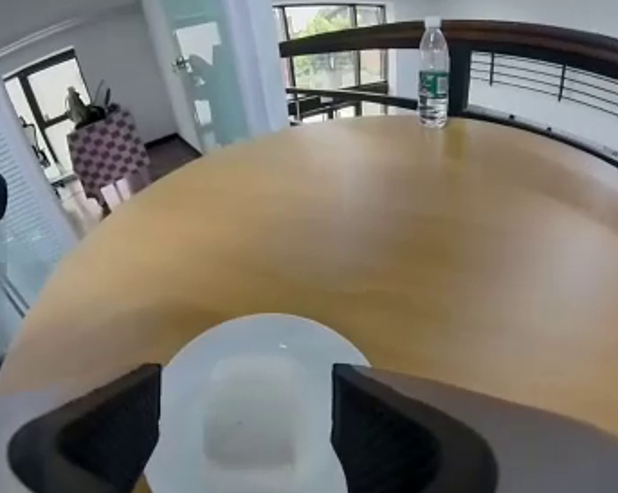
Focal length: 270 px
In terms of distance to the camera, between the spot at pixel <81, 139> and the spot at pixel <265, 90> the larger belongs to the spot at pixel <81, 139>.
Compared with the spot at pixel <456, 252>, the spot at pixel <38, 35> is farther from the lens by 1.32m.
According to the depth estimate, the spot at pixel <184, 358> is 0.18m from the camera.
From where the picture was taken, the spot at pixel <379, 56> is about 5.34m away.
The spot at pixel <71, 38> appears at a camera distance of 1.90m.
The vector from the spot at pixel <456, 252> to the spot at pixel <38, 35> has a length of 4.15m.
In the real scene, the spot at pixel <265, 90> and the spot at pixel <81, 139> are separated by 1.84m, point to point.
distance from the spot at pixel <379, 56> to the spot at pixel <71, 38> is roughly 5.84m
